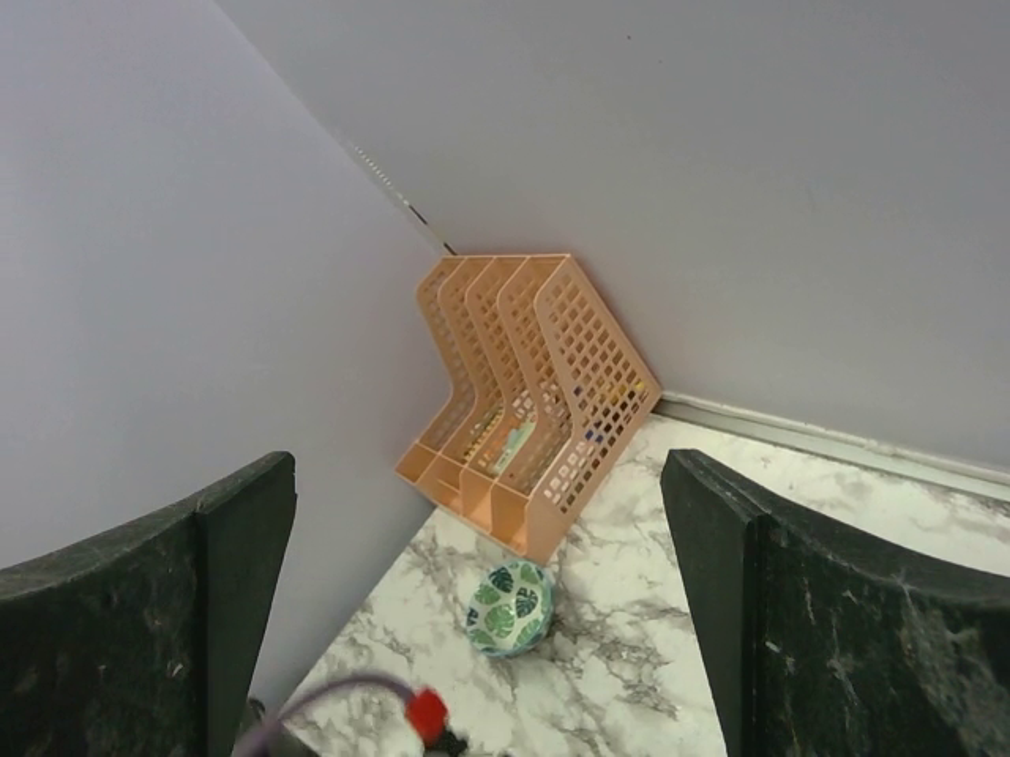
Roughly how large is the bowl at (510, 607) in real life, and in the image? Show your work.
Real size ≈ 11.2 cm
Edge pixels: (509, 562), (509, 655)
Size in pixels = 655 - 562 = 93 px
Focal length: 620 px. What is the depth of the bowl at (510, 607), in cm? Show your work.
Distance = focal length * real size / size in pixels = 620 * 11.2 / 93 = 74.7 cm
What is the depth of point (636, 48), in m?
0.48
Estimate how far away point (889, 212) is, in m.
0.46
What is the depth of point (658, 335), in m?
0.81
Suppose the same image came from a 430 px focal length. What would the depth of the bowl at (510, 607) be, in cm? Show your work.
Distance = focal length * real size / size in pixels = 430 * 11.2 / 93 = 51.8 cm
